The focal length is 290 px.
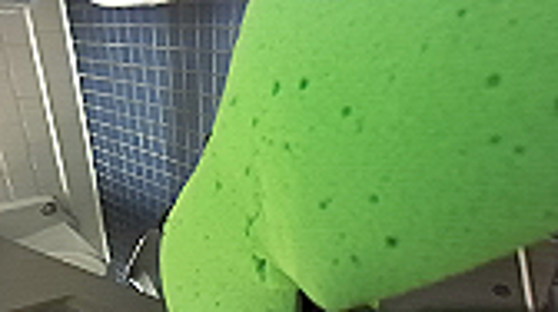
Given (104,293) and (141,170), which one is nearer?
(104,293)

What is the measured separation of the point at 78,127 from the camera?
1001 millimetres

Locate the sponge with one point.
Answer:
[390,144]

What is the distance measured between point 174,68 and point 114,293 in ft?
1.933

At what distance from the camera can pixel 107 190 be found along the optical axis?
107.4cm

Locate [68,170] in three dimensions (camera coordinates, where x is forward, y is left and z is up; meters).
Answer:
(1.010, 0.711, -0.043)

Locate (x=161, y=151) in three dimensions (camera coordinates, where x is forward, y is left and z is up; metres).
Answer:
(0.847, 0.321, 0.022)

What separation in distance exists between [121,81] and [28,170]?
0.437 meters

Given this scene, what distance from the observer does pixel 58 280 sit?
24.7 centimetres

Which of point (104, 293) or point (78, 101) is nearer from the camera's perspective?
point (104, 293)

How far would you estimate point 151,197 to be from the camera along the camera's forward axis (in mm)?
942

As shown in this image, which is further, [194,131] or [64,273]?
[194,131]

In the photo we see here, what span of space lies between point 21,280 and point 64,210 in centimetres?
95.0

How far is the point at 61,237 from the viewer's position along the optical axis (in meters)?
0.930

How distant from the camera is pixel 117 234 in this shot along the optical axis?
1.139 meters

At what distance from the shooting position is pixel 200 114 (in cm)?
72.5

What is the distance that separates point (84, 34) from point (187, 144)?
1.604 feet

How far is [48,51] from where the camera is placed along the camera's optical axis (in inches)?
34.73
